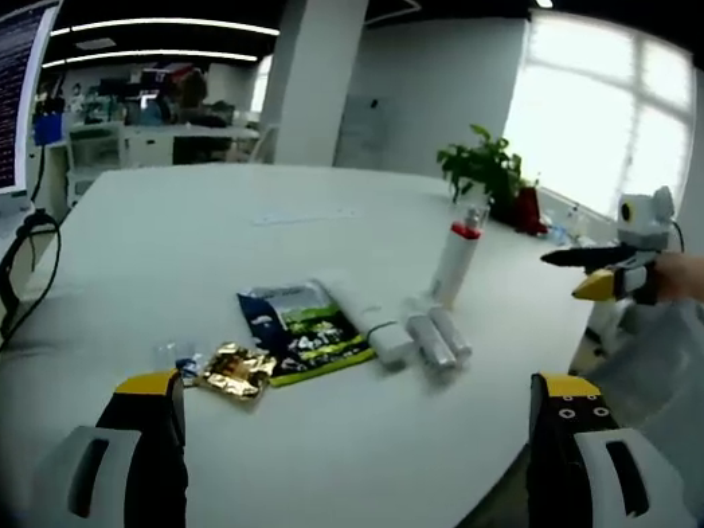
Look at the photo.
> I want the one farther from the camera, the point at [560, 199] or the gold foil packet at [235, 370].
point at [560, 199]
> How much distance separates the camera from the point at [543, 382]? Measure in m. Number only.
0.089
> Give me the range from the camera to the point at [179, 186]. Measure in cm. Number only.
68.5
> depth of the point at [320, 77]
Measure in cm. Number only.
251.4
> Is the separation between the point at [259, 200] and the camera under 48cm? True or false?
False
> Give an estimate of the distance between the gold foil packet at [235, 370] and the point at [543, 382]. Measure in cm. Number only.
25.1
